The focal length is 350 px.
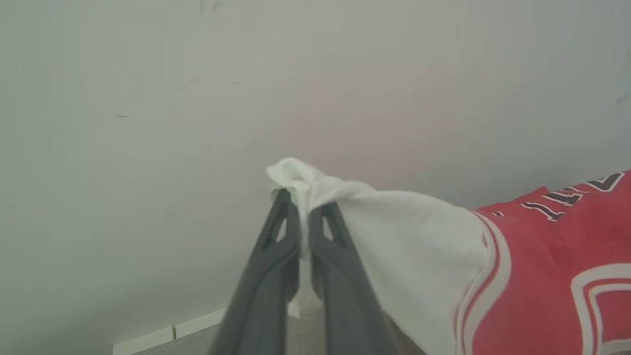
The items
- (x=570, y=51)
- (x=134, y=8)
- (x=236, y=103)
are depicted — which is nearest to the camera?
(x=134, y=8)

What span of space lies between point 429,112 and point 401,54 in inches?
3.18

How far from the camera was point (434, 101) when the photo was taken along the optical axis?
37.4 centimetres

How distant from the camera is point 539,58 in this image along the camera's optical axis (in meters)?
0.384

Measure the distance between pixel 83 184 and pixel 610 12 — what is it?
58.6 centimetres

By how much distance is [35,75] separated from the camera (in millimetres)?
249

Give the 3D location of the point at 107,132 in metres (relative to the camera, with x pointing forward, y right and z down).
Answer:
(0.289, -0.176, -0.038)

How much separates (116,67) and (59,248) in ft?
0.644

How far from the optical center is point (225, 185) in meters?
0.353

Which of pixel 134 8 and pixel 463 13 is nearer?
pixel 134 8

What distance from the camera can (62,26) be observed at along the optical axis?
9.40 inches

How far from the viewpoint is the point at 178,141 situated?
31.2 cm

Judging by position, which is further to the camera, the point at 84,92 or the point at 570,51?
the point at 570,51

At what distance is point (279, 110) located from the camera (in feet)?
1.068

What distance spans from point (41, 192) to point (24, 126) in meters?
0.064

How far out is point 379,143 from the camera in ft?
1.260

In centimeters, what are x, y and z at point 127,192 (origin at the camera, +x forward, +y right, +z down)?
(32.4, -17.7, 1.4)
